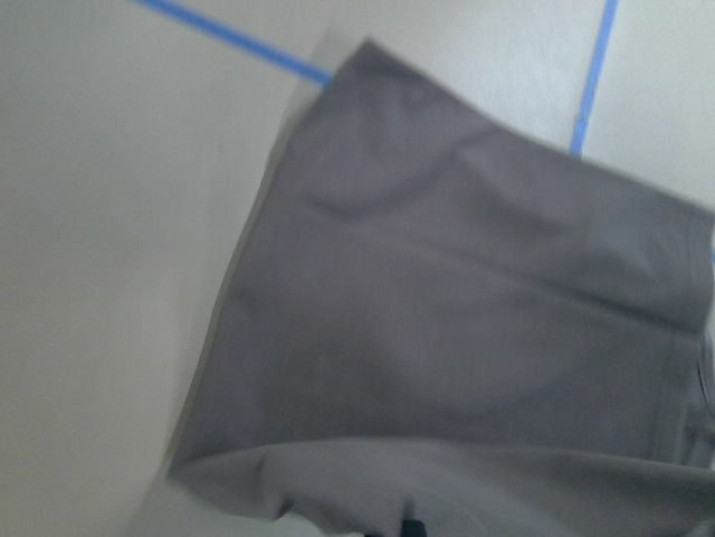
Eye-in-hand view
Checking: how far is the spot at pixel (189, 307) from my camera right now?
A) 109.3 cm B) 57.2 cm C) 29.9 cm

C

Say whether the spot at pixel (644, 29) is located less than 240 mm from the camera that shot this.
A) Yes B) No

B

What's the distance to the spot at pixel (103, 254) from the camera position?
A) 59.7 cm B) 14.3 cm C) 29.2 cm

C

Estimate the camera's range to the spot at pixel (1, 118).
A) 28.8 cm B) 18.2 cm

A

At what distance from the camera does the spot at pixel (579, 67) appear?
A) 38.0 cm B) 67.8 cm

A

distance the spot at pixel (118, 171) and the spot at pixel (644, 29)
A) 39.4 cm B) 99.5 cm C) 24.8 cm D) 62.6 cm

A

